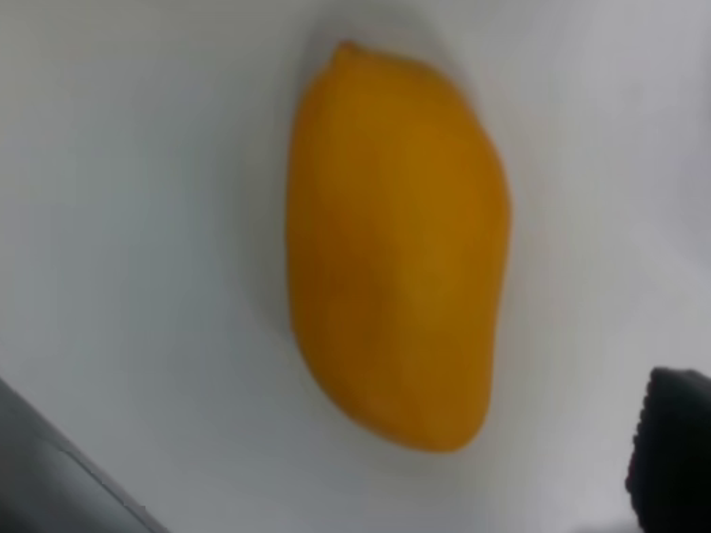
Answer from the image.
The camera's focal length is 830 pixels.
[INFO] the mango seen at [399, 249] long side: 12.6 cm
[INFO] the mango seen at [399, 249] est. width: 6.9 cm
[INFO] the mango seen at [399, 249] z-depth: 23.1 cm
